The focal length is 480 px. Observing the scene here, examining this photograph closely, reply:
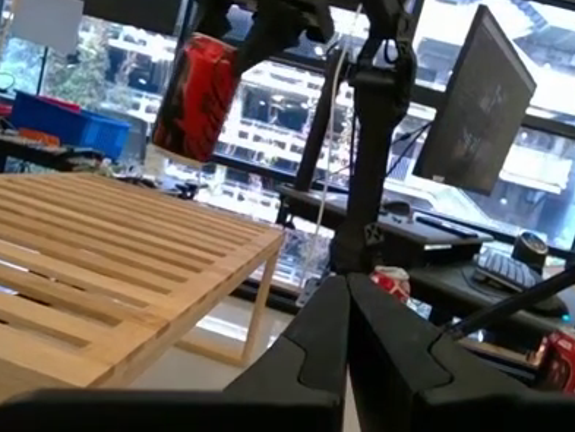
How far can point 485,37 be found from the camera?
0.99 metres

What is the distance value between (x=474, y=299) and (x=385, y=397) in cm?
98.8

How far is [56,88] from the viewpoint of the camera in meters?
3.58

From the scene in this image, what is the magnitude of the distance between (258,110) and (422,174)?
8.572 feet

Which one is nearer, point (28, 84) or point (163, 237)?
point (163, 237)

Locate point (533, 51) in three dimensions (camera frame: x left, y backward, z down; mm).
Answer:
(-1870, -3528, -1248)

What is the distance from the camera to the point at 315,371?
0.06m

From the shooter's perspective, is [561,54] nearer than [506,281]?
No

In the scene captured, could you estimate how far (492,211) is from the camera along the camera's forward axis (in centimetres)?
363.4

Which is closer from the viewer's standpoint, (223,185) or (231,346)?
(231,346)

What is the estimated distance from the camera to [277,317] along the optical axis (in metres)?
0.74

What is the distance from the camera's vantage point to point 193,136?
45.8 cm

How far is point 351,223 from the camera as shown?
28.91 inches

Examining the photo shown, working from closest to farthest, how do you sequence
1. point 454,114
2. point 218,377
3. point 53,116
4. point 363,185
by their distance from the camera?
point 218,377
point 363,185
point 454,114
point 53,116

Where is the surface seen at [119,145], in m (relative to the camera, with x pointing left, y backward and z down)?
(0.922, -2.606, -0.386)

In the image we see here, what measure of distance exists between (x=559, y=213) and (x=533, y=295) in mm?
3349

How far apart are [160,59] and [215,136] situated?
3358 mm

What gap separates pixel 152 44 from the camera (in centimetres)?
351.4

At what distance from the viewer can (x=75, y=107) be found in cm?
229.6

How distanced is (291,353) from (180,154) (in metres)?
0.41

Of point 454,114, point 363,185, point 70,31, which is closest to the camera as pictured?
point 363,185

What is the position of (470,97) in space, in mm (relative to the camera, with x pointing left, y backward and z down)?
(-413, -1057, -268)

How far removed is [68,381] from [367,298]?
11.9cm
